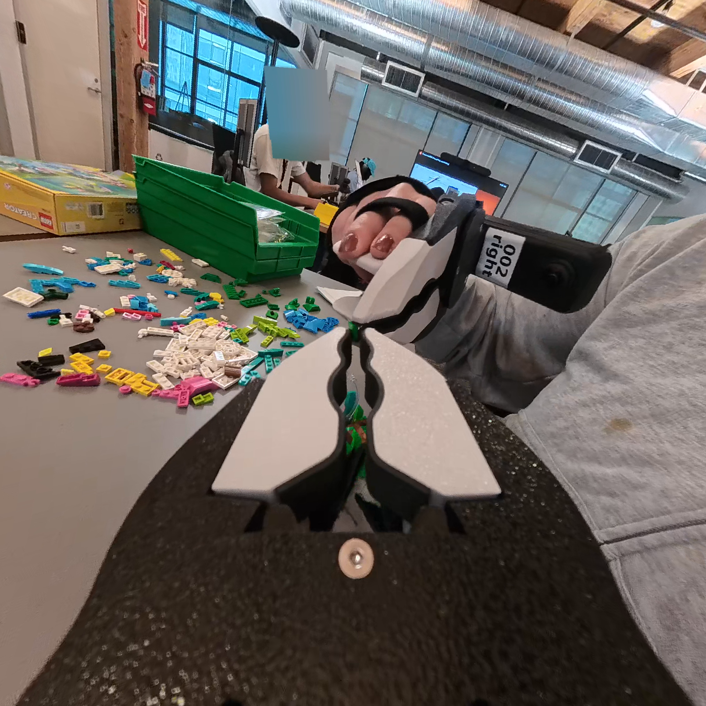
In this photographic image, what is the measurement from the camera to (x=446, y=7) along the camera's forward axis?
10.862 feet

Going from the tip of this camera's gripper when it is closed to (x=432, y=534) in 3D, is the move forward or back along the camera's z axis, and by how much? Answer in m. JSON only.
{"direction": "back", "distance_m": 0.088}

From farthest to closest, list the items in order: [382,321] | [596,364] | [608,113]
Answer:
[608,113] > [596,364] > [382,321]

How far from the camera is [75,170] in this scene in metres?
0.556

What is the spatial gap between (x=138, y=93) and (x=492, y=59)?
4.302m

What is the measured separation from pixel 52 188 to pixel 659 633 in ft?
2.472

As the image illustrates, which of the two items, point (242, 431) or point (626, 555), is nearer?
point (242, 431)

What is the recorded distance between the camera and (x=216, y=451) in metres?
0.072

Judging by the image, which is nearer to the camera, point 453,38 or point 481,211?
point 481,211

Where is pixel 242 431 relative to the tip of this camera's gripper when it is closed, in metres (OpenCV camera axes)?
(-0.029, 0.030, -0.067)

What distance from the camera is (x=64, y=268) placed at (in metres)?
0.377

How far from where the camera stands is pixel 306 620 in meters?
0.043

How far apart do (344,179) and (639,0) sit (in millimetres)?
3371

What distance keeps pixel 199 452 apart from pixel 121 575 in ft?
0.083

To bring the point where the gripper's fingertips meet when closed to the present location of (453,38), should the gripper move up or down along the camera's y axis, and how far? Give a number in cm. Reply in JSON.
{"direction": "up", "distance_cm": 374.0}

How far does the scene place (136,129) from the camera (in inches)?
109.35

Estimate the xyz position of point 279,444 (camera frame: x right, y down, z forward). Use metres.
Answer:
(-0.018, 0.023, 0.074)

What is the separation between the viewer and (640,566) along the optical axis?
0.155 meters

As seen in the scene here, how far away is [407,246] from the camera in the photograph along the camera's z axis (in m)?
0.152

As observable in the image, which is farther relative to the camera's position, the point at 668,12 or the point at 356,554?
the point at 668,12

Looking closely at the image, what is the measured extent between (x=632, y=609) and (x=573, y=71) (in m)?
5.275

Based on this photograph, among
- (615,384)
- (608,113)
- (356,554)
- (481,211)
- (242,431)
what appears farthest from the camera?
(608,113)

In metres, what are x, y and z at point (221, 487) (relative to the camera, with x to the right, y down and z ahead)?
(-0.028, 0.029, 0.064)

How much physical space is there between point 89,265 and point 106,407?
281mm

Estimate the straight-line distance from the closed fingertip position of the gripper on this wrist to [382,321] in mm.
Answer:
18

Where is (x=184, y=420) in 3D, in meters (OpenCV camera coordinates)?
(-0.139, 0.055, 0.244)

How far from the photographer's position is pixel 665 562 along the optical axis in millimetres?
149
